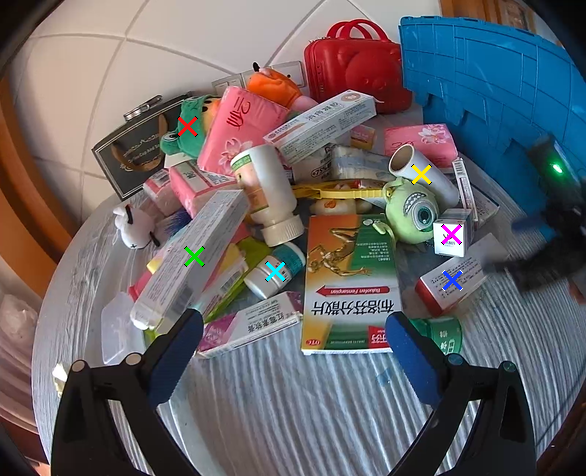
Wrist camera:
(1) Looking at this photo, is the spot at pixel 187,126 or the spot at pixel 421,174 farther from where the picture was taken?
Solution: The spot at pixel 187,126.
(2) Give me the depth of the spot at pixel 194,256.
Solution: 0.158 m.
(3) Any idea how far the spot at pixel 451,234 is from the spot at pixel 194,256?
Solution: 0.236 m.
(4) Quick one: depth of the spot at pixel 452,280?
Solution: 0.176 m.
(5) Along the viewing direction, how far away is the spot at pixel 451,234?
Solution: 0.185 m.
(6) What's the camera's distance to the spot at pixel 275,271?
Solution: 0.209 m.
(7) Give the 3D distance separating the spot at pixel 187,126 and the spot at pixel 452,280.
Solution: 0.387 m.
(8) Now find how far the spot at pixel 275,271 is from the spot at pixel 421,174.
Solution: 0.193 m.
